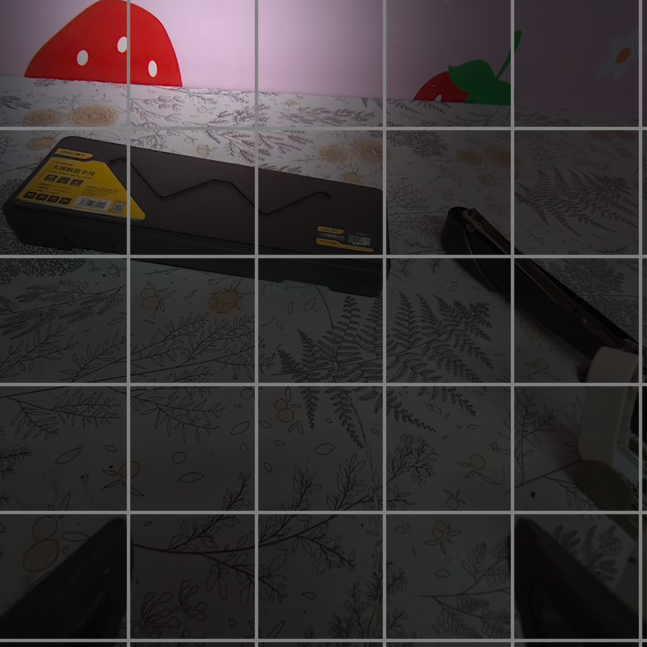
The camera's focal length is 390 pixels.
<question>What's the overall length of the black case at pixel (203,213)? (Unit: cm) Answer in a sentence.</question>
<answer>I'd guess 24.3 cm.</answer>
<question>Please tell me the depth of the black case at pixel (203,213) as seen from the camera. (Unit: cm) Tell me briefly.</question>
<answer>Depth: 26.6 cm.</answer>
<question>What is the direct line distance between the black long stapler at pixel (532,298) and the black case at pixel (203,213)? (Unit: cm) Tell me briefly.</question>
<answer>Roughly 23.1 cm.</answer>
